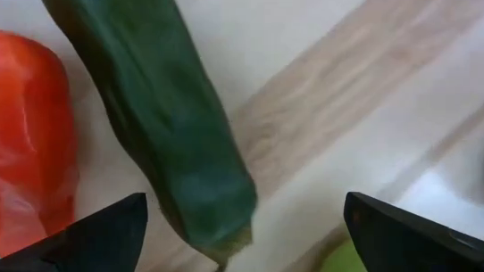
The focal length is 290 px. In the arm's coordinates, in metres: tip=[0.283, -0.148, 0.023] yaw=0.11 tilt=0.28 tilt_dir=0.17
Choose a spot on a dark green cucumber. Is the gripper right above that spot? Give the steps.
Dark green cucumber: pixel (172, 127)
Where the gripper would land: (225, 179)
Gap right in the picture ~ -0.026 m
Gap up in the picture ~ 0.032 m
Picture right, in the arm's axes = (cos(yaw), sin(yaw)) = (cos(0.11), sin(0.11)) = (0.994, 0.110)
Picture up, in the arm's axes = (-sin(yaw), cos(yaw)) = (-0.110, 0.994)
Move = gap right * picture right + gap up * picture up = -0.026 * (0.994, 0.110) + 0.032 * (-0.110, 0.994) = (-0.029, 0.029) m
New position = tip + move = (0.283, -0.148) + (-0.029, 0.029) = (0.254, -0.119) m
Distance to move = sqrt((-0.029)**2 + 0.029**2) = 0.041 m
Lined up (within 0.02 m)? 0.041 >= 0.02, so no
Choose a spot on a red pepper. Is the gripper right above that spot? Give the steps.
Red pepper: pixel (8, 136)
Where the gripper would land: (225, 179)
Gap right in the picture ~ -0.071 m
Gap up in the picture ~ 0.034 m
Picture right, in the arm's axes = (cos(yaw), sin(yaw)) = (cos(0.11), sin(0.11)) = (0.994, 0.110)
Picture up, in the arm's axes = (-sin(yaw), cos(yaw)) = (-0.110, 0.994)
Move = gap right * picture right + gap up * picture up = -0.071 * (0.994, 0.110) + 0.034 * (-0.110, 0.994) = (-0.074, 0.026) m
New position = tip + move = (0.283, -0.148) + (-0.074, 0.026) = (0.209, -0.122) m
Distance to move = sqrt((-0.074)**2 + 0.026**2) = 0.078 m
Lined up (within 0.02 m)? 0.078 >= 0.02, so no
